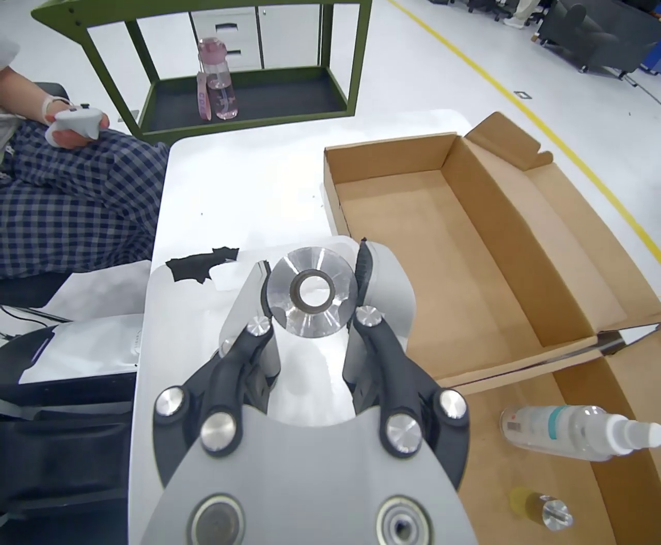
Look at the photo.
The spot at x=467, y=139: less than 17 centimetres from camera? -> No.
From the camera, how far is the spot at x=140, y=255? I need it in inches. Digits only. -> 23.1
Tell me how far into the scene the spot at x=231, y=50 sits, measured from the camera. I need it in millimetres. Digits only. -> 1539
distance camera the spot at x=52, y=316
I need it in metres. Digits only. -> 0.605
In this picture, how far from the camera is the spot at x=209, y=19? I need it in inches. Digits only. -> 55.2
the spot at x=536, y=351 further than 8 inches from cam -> Yes.
